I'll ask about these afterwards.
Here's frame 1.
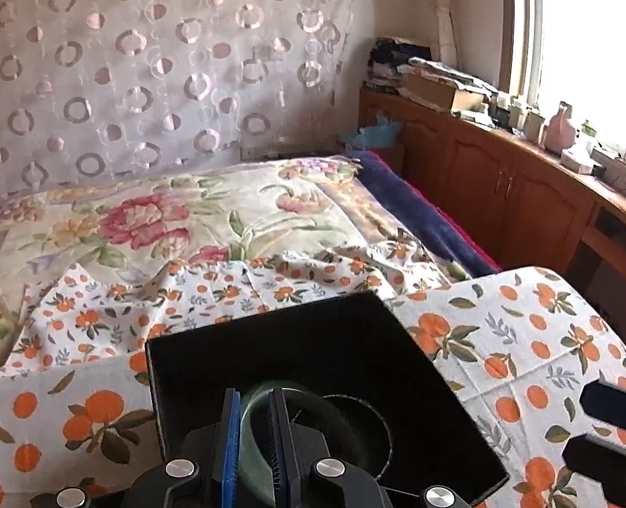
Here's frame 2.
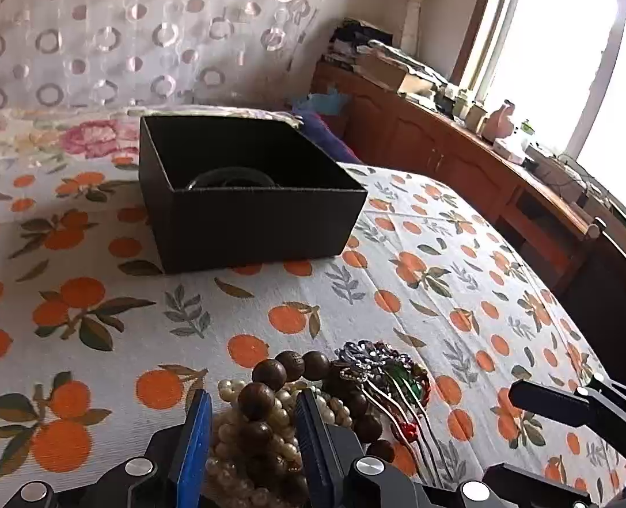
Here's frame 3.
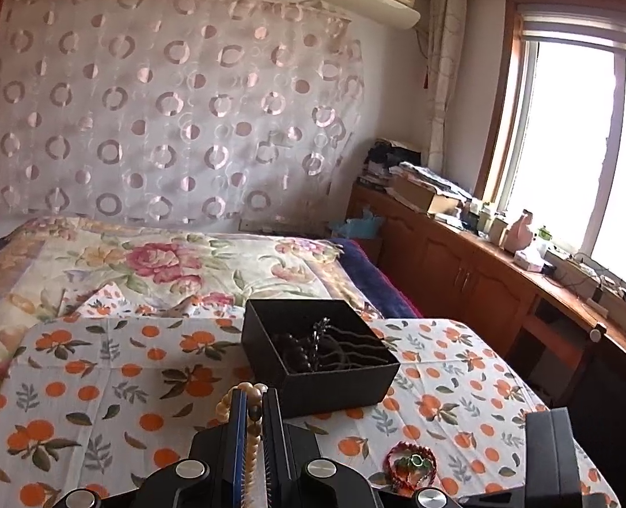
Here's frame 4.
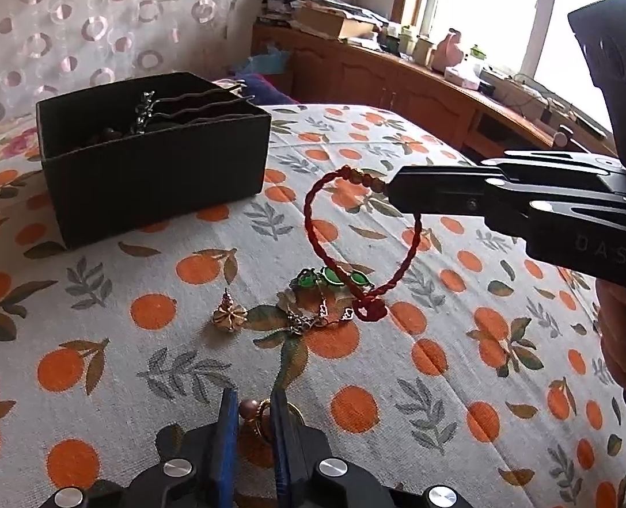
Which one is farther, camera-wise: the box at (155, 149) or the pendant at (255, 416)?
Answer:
The box
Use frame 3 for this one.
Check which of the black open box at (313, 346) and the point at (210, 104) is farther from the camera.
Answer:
The point at (210, 104)
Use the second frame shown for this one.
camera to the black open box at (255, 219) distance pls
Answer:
20.0 centimeters
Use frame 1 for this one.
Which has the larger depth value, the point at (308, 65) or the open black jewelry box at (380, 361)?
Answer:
The point at (308, 65)
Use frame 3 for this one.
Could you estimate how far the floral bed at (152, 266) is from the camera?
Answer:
109.6 centimeters
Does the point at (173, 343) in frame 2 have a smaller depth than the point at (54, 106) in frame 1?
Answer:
Yes
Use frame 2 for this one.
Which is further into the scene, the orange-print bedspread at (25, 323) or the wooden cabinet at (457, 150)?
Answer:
The wooden cabinet
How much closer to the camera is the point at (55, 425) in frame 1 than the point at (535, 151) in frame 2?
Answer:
127.5 centimeters
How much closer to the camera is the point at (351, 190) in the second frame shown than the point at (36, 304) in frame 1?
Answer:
36.0 centimeters
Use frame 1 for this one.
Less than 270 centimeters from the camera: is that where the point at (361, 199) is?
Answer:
Yes
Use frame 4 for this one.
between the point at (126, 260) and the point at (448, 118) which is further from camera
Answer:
The point at (448, 118)
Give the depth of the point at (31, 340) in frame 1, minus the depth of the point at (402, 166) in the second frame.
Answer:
-123.1 centimeters
